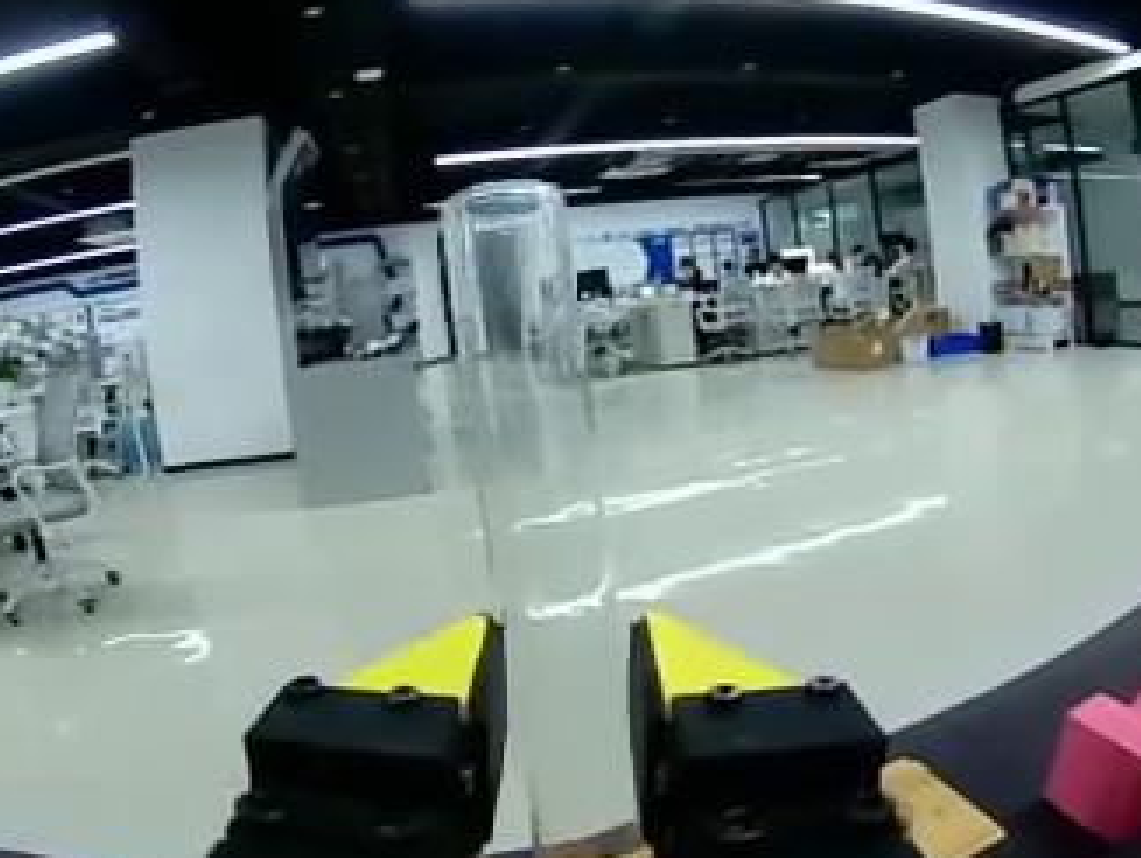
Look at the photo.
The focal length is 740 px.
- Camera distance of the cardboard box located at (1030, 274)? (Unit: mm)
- 5653mm.
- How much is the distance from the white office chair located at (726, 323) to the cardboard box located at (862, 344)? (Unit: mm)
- 1163mm.
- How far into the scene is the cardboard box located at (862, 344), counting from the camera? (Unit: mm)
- 5775mm.
